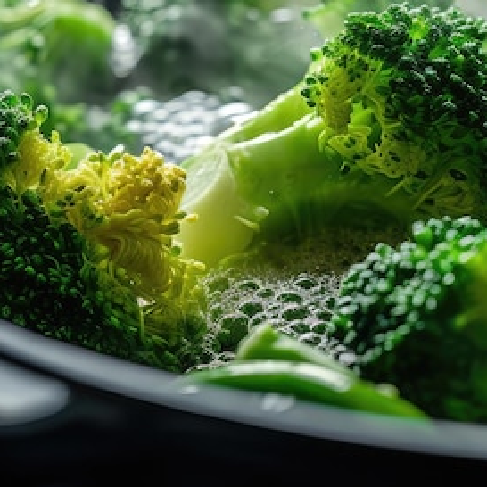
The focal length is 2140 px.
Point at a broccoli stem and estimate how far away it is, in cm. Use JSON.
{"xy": [307, 384], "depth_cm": 31.4}
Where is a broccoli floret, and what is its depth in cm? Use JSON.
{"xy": [375, 136], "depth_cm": 38.5}
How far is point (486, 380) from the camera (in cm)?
32.0
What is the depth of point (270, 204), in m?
0.40
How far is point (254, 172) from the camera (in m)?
0.40
